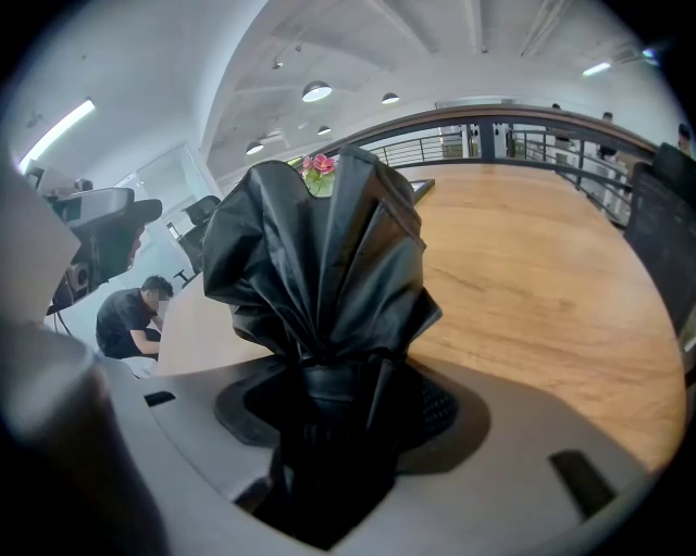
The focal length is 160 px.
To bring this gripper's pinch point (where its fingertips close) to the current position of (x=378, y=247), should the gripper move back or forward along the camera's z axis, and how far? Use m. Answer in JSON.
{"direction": "back", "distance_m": 0.023}

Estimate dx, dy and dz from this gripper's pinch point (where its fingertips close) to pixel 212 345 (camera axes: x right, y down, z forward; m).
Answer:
(-0.176, 0.041, 0.064)

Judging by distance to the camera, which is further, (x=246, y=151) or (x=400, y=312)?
(x=246, y=151)

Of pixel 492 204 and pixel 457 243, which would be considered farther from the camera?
pixel 492 204

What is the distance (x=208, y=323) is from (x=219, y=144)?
5500mm

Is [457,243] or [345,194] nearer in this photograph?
[345,194]

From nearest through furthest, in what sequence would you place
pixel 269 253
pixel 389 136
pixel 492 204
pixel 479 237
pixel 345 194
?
pixel 345 194 < pixel 269 253 < pixel 479 237 < pixel 492 204 < pixel 389 136

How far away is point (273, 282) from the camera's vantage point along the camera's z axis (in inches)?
3.68

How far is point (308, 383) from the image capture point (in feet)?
0.281

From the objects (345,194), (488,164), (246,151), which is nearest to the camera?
(345,194)

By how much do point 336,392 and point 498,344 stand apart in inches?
4.37

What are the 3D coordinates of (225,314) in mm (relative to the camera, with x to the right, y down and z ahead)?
(-193, 61, 214)

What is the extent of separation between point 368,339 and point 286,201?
0.299ft

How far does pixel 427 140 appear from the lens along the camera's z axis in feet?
13.288

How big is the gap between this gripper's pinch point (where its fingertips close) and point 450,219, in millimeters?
237

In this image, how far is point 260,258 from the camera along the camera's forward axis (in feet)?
0.311

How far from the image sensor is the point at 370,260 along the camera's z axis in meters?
0.084

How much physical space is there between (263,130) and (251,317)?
578.7cm

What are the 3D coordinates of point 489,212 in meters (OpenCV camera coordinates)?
(0.218, -0.099, 0.203)

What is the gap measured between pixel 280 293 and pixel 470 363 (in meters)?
0.129

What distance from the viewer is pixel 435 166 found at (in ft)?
1.718

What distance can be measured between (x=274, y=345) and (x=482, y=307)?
157 millimetres

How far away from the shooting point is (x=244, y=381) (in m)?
0.064

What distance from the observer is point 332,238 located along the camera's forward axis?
3.04 inches

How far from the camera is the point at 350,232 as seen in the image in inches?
3.04

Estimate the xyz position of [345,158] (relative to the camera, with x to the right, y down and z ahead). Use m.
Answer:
(-0.003, -0.056, 0.069)

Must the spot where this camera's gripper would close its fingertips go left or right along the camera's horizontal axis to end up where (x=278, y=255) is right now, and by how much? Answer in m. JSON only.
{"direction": "left", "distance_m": 0.035}
